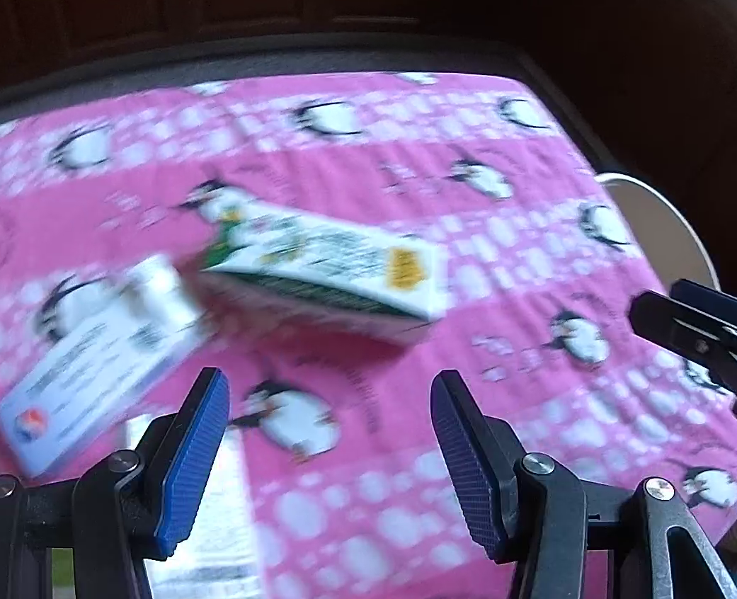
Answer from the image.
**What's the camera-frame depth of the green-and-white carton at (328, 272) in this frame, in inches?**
Approximately 8.4 in.

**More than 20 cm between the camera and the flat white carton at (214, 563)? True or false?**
false

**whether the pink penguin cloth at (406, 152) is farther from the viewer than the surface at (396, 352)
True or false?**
true

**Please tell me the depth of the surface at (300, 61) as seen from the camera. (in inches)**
It's about 47.4 in away.

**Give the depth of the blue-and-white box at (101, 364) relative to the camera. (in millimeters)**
The camera is 185 mm from the blue-and-white box at (101, 364).

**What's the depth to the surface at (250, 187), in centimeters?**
Estimated at 27.4 cm.

